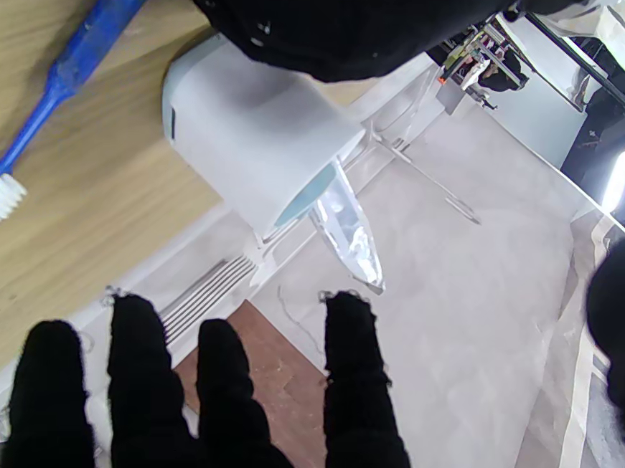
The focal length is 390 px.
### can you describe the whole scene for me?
black gripper fingers reach in over a light wood-look table holding a white cup-like container and a blue brush with white bristles. a shiny, clear-looking packet or tube pokes out of the container's open end. beyond the table there's a pale floor with a reddish-brown patch, and some equipment and a bright light in the background.

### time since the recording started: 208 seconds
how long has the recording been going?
208 seconds

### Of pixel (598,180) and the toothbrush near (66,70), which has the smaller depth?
the toothbrush near (66,70)

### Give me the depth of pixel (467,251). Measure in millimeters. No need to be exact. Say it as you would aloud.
eight hundred twenty-two millimetres

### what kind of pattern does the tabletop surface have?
a light wood grain

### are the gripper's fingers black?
yes, they're black

